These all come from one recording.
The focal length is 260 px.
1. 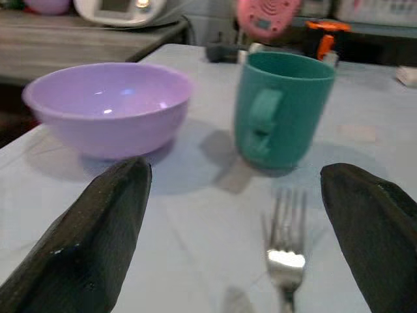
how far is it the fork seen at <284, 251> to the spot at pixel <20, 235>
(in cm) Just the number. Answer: 17.6
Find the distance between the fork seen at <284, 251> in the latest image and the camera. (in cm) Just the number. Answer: 17.6
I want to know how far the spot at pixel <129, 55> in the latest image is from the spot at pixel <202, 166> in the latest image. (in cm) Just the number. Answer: 39.7
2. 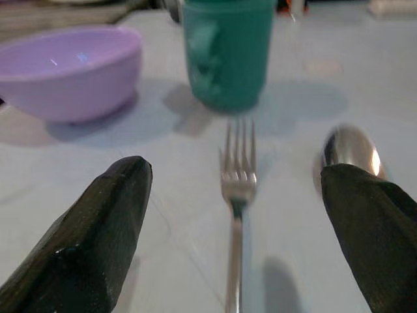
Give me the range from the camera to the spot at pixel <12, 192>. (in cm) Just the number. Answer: 19.2
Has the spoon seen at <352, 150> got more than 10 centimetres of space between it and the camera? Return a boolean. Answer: true
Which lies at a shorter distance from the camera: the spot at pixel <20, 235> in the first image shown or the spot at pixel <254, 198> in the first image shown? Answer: spot at pixel <20, 235> in the first image shown
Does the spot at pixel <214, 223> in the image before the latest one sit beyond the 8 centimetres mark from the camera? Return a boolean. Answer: true
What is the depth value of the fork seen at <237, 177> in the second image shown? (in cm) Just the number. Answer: 18.7
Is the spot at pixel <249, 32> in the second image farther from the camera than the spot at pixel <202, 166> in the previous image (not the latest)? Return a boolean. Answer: false
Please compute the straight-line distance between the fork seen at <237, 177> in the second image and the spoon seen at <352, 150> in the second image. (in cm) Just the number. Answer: 7.7
